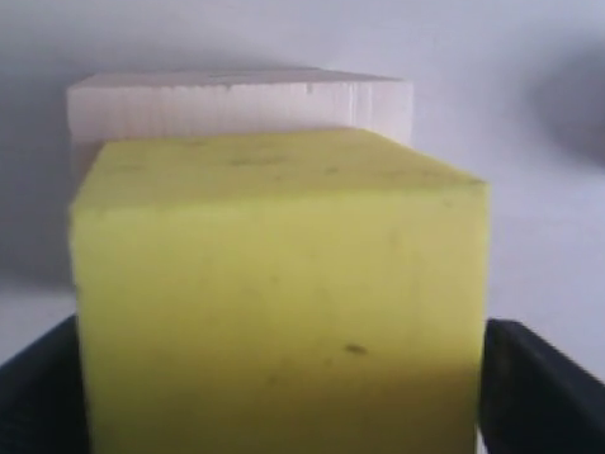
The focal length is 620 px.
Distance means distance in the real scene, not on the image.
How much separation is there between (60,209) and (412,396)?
0.508 feet

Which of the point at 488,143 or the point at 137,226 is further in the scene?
the point at 488,143

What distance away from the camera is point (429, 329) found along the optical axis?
0.314 ft

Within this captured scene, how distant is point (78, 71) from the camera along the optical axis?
0.661ft

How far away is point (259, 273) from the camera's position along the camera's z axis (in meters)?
0.087

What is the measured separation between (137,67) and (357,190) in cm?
14.1

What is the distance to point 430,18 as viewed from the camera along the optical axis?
223 millimetres

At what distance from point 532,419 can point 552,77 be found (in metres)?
0.177

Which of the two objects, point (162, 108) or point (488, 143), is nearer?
point (162, 108)

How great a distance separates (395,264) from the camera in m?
0.091

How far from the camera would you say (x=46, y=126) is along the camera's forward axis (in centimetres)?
20.4

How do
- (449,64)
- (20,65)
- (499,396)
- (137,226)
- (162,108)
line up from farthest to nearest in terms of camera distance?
1. (449,64)
2. (20,65)
3. (162,108)
4. (499,396)
5. (137,226)

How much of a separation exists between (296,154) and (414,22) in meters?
0.131

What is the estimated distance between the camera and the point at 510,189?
0.250 metres

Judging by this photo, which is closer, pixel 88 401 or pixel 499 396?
pixel 88 401

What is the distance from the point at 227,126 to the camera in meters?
0.138

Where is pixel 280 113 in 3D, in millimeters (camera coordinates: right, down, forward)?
(-5, -26, 140)

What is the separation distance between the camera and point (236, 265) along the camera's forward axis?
86 mm

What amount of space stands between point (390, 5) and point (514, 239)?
0.107 m

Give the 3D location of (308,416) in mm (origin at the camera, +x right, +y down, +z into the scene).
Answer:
(1, 28, 95)

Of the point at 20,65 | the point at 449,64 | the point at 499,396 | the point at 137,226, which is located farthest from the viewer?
the point at 449,64

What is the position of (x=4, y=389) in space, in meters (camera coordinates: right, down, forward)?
(-0.040, 0.022, 0.086)
